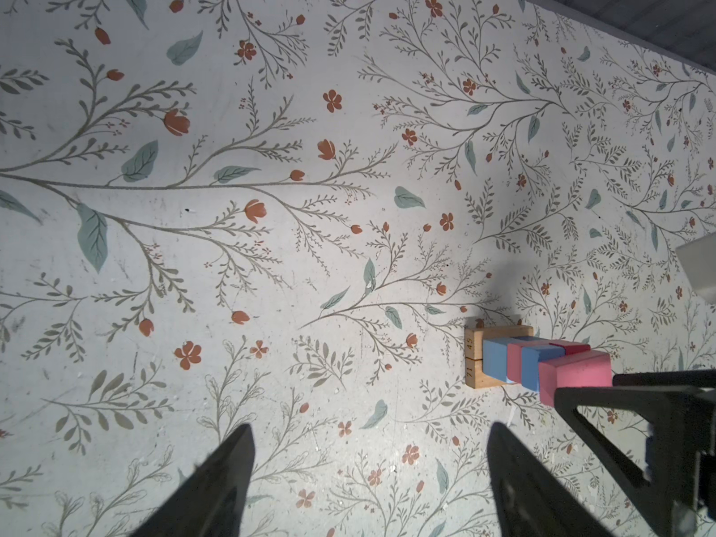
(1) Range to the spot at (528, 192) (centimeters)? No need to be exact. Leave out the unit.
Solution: 32
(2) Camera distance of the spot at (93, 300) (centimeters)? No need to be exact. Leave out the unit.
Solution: 20
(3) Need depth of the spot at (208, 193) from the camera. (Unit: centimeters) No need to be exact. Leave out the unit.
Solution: 22
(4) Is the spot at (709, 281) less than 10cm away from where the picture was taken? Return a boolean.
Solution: false
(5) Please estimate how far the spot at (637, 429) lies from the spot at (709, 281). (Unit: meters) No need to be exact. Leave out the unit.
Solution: 0.35
